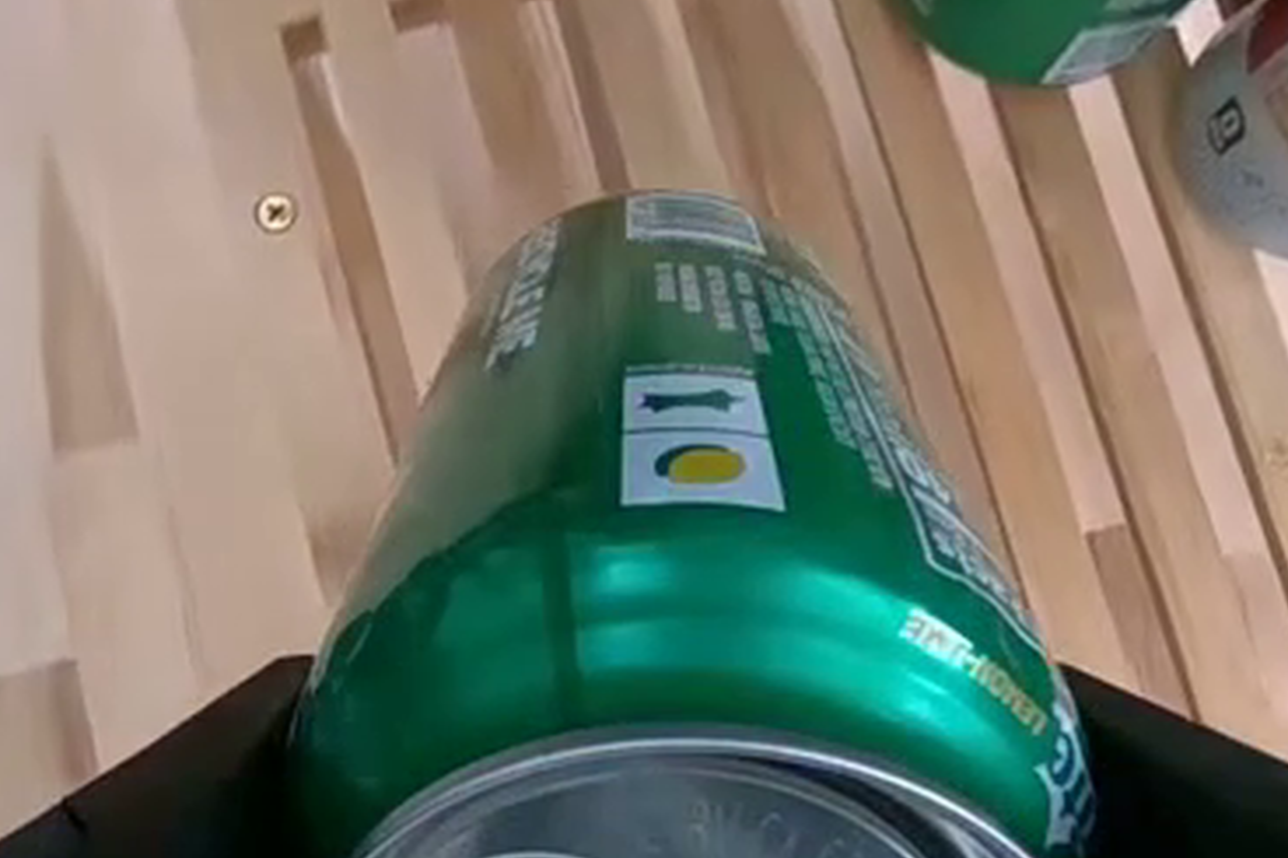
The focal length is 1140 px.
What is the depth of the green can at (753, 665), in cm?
8.5
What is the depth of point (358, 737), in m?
0.080
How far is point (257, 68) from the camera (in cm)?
24.3
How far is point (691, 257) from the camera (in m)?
0.127
